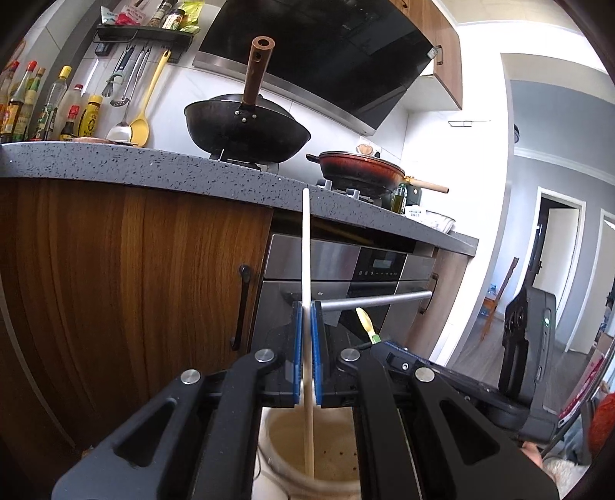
**How far does the grey worktop at (115, 165) lie from the point of view of this shot?**
That's 7.4 in.

**Could you check which is nearer to the camera, the spot at (367, 217) or the chopstick at (306, 249)?**
The closer one is the chopstick at (306, 249).

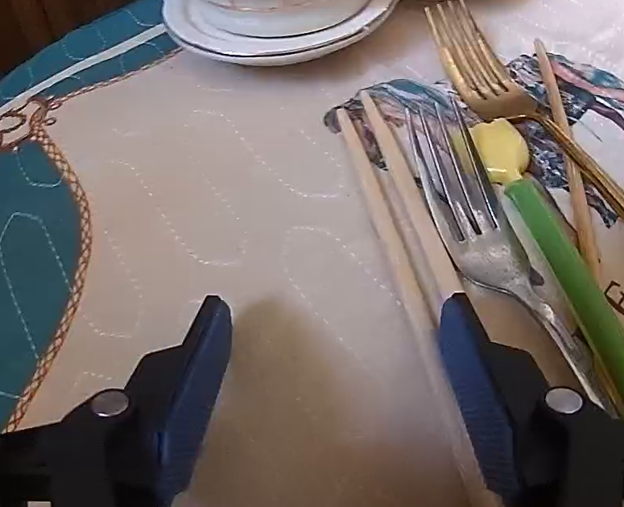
**How far does the cloth at (192, 224) lie from the point of view of this shot?**
That's 6.0 in.

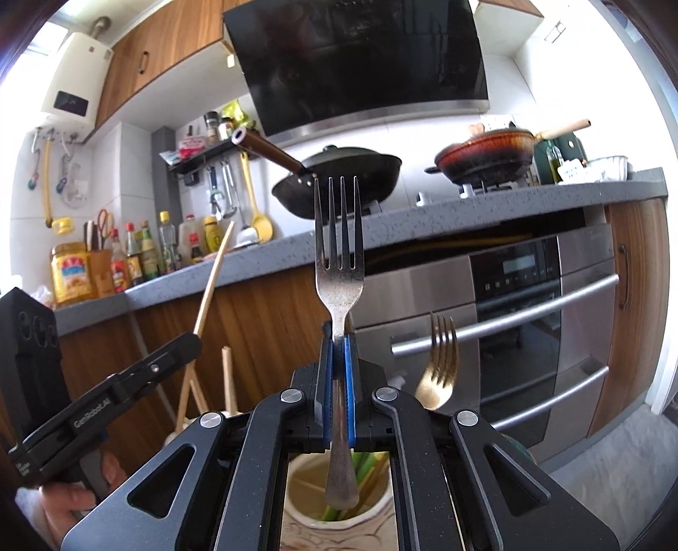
**How far does the spot at (159, 154) lie from the point of view of this shot?**
That's 32.8 in.

